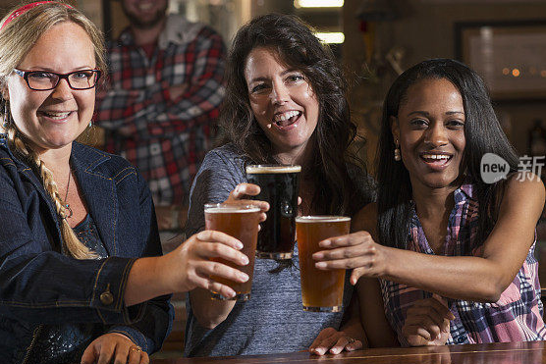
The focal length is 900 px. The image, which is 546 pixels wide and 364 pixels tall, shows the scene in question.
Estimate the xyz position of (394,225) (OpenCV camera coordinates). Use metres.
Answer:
(0.28, 0.10, 2.06)

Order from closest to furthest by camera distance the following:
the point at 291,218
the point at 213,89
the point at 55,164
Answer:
the point at 291,218 → the point at 55,164 → the point at 213,89

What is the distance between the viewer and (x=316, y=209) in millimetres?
2091

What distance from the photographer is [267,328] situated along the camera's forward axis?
1.94m

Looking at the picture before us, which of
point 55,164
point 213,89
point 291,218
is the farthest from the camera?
point 213,89

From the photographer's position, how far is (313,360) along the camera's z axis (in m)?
1.71

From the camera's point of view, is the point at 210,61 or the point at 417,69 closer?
the point at 417,69

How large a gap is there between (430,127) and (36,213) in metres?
0.86

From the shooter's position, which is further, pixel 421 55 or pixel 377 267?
pixel 421 55

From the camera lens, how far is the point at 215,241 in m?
1.41

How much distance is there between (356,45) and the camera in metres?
5.47

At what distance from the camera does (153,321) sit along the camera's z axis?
183 cm

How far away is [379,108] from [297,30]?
10.9 ft

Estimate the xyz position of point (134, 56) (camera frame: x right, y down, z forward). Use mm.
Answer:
(-814, -737, 5295)

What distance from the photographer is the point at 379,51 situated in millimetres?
5398

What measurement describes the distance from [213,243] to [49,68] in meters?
0.54

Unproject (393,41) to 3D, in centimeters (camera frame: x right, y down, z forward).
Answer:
(73, -86, 545)

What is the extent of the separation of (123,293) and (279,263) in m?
0.55

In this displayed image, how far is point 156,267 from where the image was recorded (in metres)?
1.48

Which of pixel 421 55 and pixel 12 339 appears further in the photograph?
pixel 421 55

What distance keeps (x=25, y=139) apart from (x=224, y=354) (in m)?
0.62

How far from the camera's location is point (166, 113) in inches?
200

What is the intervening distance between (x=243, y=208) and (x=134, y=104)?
3857mm
